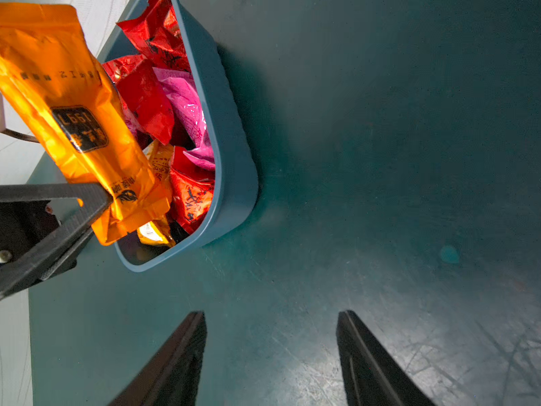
[INFO] range to point column 302, row 164: 7.9 inches.
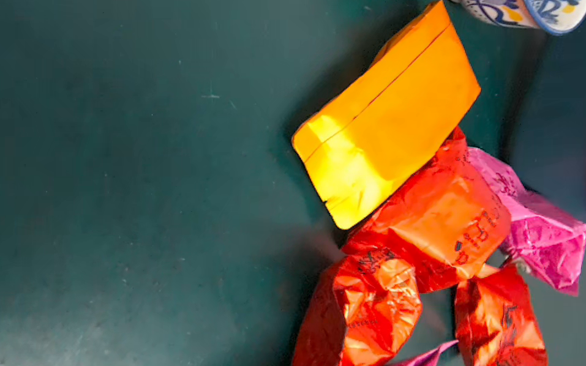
[INFO] range to point column 205, row 71: 6.8 inches.
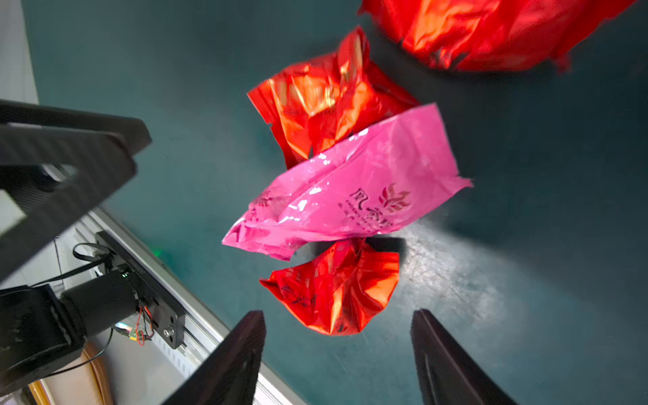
[INFO] range to point column 110, row 71: 10.1 inches.
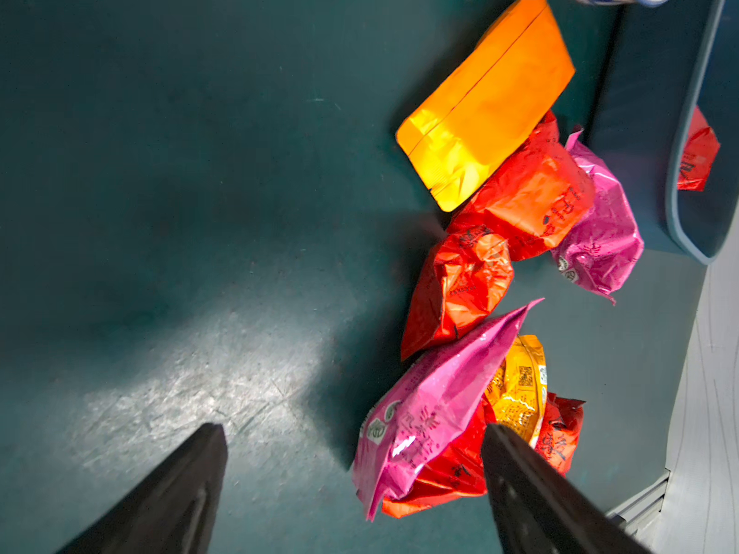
[INFO] range to point column 709, row 520: 20.9 inches.
